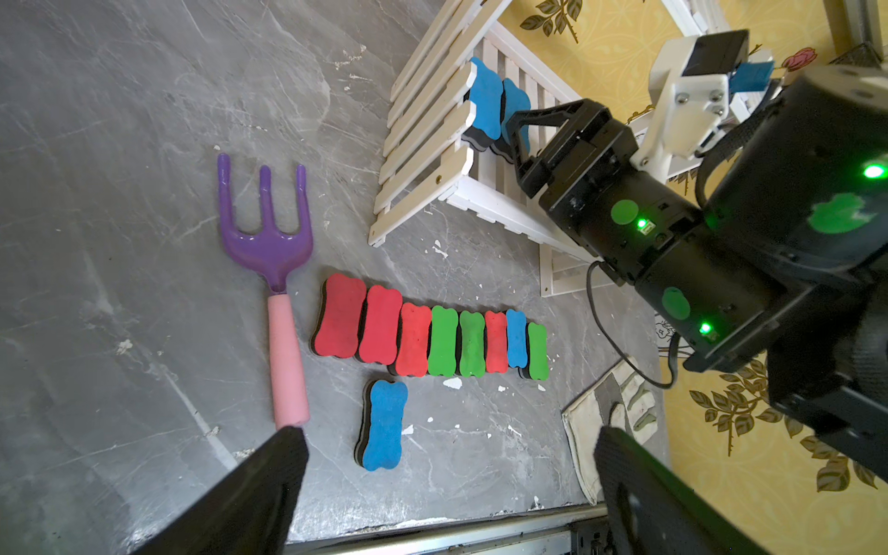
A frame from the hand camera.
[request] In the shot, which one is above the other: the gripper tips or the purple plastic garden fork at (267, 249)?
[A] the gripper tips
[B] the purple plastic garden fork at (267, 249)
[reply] [B]
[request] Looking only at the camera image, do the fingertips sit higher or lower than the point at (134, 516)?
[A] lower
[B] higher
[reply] [B]
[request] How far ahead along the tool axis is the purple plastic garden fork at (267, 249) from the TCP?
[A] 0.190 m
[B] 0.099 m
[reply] [A]
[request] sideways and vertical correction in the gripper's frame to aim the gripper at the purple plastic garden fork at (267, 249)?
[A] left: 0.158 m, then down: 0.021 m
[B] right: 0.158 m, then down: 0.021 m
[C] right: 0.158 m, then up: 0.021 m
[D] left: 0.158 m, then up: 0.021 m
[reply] [A]
